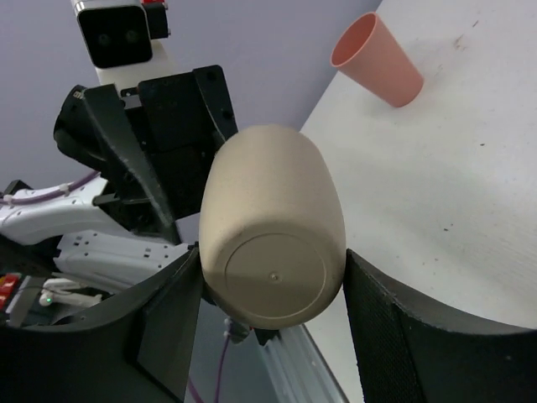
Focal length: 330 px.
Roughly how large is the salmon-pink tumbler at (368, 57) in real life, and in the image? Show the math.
Real size ≈ 14.3 cm
Opposite edges: (347, 29), (404, 105)
Size in pixels = √((404 − 347)² + (105 − 29)²) = 95 px
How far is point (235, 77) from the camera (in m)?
0.726
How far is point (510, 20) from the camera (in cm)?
41.4
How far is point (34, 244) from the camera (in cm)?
44.7
